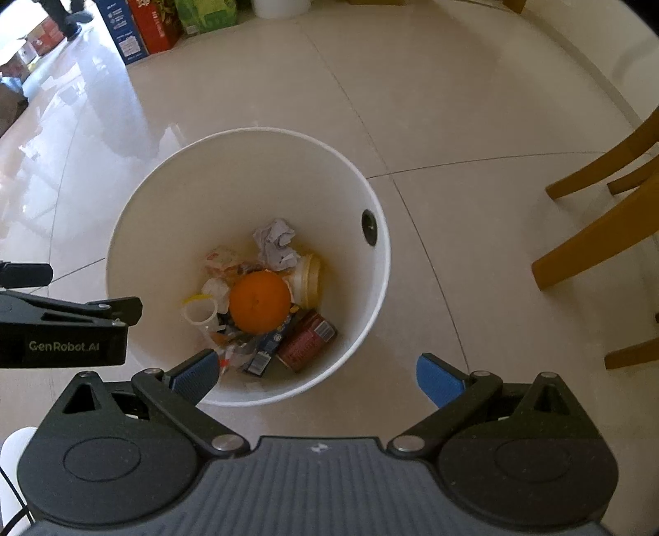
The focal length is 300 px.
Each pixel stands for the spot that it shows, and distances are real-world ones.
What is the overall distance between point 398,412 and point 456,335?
0.146 metres

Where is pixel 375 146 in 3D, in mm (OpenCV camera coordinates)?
(114, -270, 545)

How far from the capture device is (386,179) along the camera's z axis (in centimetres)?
51.7

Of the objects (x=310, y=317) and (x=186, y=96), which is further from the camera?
(x=186, y=96)

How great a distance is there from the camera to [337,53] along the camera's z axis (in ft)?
2.148

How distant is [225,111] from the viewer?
597mm

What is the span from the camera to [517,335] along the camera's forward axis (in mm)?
427

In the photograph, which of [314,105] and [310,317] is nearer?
[310,317]

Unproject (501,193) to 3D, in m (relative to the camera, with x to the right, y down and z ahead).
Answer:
(0.366, -0.182, 0.509)

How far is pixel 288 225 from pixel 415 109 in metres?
0.459

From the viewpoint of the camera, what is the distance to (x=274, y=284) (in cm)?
34.7

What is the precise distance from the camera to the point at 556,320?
0.431 meters

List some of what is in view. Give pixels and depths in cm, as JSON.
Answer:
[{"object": "tiled floor", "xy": [433, 103], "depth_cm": 58.7}]

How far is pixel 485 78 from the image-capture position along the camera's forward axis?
63.1 cm

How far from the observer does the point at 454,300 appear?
448 mm

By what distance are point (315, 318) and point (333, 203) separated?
0.160 metres

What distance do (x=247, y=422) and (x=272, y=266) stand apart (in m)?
0.245

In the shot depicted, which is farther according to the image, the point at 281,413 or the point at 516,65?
the point at 516,65
